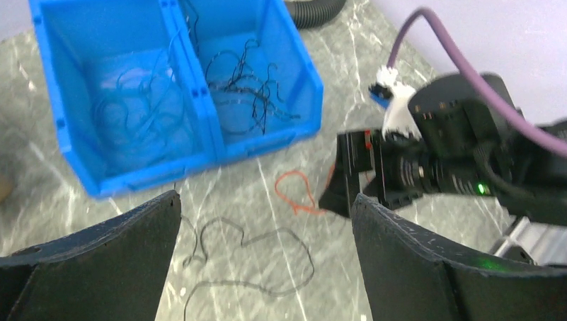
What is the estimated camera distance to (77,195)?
391mm

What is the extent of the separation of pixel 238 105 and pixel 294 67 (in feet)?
0.358

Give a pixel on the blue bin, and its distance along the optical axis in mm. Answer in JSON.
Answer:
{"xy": [262, 144], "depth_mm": 414}

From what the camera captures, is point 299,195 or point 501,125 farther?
point 299,195

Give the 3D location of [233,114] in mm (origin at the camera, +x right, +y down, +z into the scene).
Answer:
(-78, -72, 475)

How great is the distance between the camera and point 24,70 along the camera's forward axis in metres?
0.430

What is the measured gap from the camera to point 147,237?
0.357ft

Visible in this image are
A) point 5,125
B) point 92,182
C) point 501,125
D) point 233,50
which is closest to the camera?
point 501,125

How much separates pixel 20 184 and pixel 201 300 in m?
0.274

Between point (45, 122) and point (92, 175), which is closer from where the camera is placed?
point (92, 175)

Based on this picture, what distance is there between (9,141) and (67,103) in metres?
0.142

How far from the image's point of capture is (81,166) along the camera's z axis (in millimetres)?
317

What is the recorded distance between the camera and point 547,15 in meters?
0.457

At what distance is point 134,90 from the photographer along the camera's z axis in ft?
1.485

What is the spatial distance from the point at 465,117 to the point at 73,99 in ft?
1.360

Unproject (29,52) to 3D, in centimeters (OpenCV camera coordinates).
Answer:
(-37.5, -16.0, 44.1)

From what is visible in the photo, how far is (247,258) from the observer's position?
41.1cm

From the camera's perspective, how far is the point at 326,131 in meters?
0.504
